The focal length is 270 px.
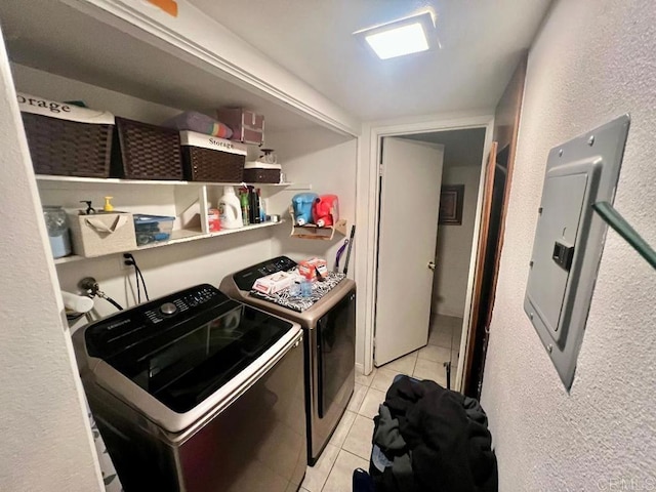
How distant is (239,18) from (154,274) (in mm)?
1240

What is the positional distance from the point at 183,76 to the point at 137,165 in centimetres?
40

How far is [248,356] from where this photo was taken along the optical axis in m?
1.08

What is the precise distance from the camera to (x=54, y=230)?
92 centimetres

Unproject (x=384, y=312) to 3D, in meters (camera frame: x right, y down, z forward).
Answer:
(0.49, 0.57, 2.29)

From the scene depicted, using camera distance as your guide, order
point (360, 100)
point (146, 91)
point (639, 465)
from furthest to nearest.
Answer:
point (360, 100) → point (146, 91) → point (639, 465)

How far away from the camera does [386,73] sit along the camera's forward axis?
1.14m

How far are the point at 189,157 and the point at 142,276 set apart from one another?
26.0 inches

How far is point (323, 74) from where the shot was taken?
1160 millimetres

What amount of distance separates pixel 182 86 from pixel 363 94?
860 mm

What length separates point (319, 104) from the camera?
1.36m

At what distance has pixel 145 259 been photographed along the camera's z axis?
4.53ft

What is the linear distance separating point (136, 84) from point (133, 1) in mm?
695

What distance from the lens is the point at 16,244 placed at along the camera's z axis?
1.32ft

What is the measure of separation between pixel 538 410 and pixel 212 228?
149 centimetres

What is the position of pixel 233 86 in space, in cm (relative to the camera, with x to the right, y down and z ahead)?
(-41, -69, 116)

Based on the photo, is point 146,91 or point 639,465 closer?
point 639,465

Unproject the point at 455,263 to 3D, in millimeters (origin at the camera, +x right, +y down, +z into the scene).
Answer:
(1538, 216, 3215)

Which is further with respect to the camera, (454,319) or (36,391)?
(454,319)

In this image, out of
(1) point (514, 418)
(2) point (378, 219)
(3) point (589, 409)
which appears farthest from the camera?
(2) point (378, 219)

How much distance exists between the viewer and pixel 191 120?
1223 mm

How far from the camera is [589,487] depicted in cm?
37

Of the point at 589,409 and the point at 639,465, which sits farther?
the point at 589,409
